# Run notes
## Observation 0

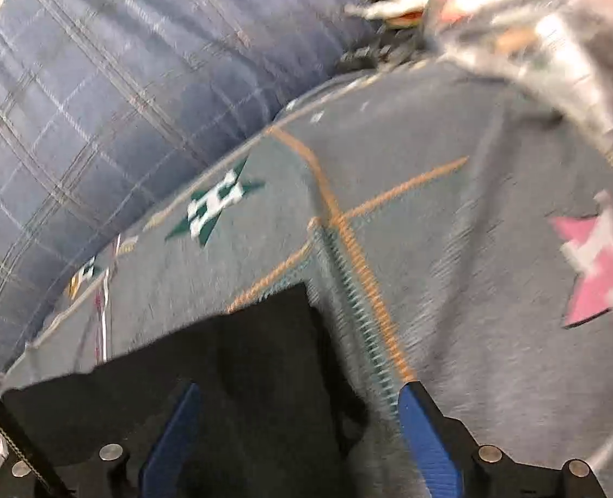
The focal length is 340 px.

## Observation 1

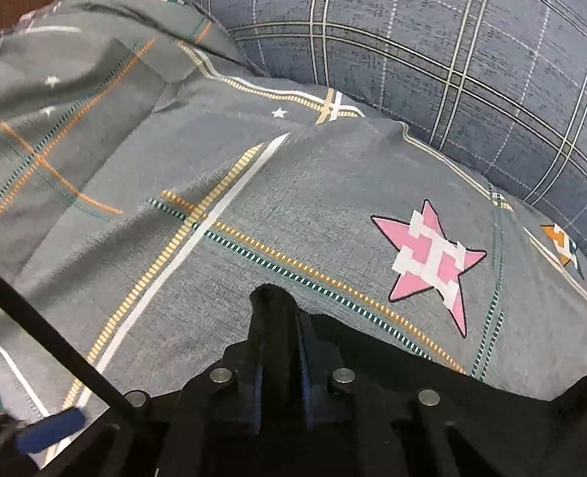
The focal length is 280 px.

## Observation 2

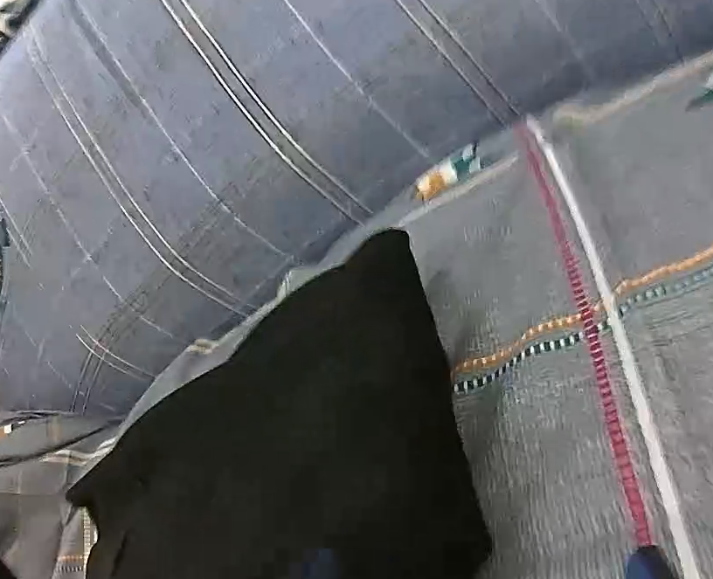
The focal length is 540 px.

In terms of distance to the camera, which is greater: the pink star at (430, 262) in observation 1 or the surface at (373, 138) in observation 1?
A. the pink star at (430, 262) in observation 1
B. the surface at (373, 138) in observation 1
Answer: B. the surface at (373, 138) in observation 1
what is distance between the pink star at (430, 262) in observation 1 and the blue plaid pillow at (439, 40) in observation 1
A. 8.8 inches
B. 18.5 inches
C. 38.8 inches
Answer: A. 8.8 inches
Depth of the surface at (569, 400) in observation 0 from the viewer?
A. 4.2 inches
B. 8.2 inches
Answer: A. 4.2 inches
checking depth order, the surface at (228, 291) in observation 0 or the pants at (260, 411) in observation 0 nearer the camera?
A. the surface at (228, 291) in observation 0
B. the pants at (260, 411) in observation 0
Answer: B. the pants at (260, 411) in observation 0
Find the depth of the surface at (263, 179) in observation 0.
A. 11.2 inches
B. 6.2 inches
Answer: A. 11.2 inches
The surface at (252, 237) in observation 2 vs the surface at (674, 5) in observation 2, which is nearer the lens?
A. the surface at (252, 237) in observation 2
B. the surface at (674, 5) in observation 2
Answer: B. the surface at (674, 5) in observation 2
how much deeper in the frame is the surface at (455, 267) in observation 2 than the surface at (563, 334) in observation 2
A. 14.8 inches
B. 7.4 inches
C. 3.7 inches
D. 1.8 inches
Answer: C. 3.7 inches
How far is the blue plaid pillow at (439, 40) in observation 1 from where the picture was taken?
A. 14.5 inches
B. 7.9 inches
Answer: B. 7.9 inches
